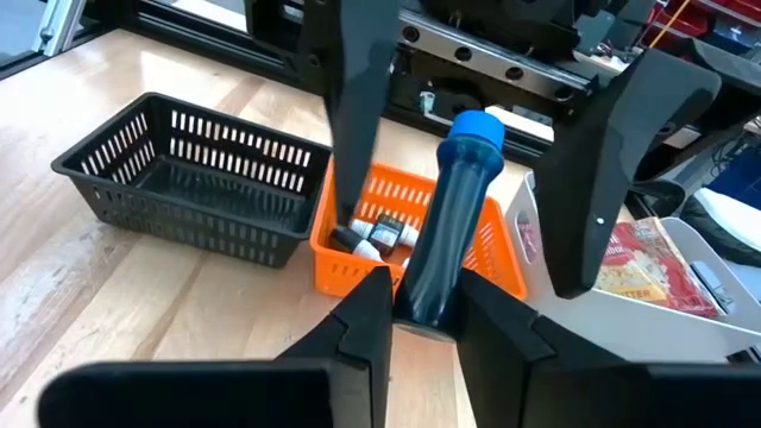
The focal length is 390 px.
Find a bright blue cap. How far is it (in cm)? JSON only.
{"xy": [477, 124], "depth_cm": 10.7}
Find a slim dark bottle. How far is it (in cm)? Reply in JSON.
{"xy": [469, 153], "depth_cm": 10.3}
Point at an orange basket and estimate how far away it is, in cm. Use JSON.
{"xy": [397, 192], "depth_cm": 33.3}
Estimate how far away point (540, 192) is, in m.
0.141
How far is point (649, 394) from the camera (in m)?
0.035
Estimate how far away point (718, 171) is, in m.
2.407
